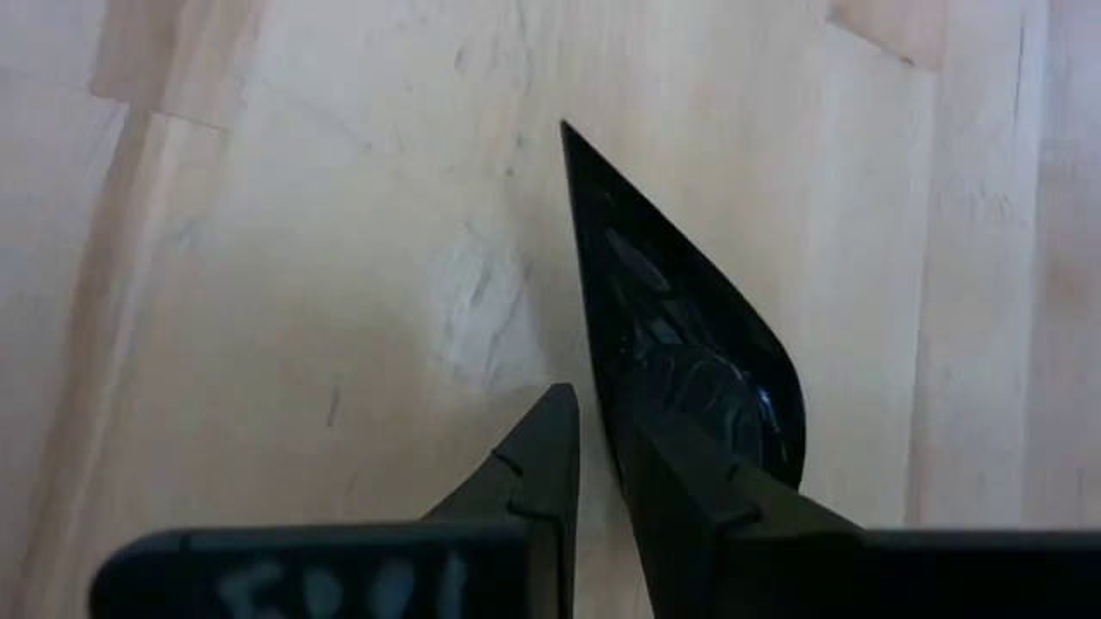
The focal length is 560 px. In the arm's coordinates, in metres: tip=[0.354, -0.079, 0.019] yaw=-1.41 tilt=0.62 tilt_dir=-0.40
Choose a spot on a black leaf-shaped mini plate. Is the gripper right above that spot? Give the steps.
Black leaf-shaped mini plate: at (690, 344)
Going straight down, the gripper lands at: (584, 411)
Offset right in the image ≈ 0.018 m
Offset up in the image ≈ 0.013 m
Image right, in the arm's axes = (cos(yaw), sin(yaw)) = (cos(-1.41), sin(-1.41)) = (0.160, -0.987)
Image up, in the arm's axes = (-sin(yaw), cos(yaw)) = (0.987, 0.160)
Move = offset right × image right + offset up × image up = 0.018 × (0.160, -0.987) + 0.013 × (0.987, 0.160) = (0.016, -0.016) m
Target = tip + move = (0.354, -0.079) + (0.016, -0.016) = (0.370, -0.095) m
Length of the move = √(0.016² + (-0.016)²) = 0.023 m
Lined up (within 0.02 m)? 0.023 ≥ 0.02, so no
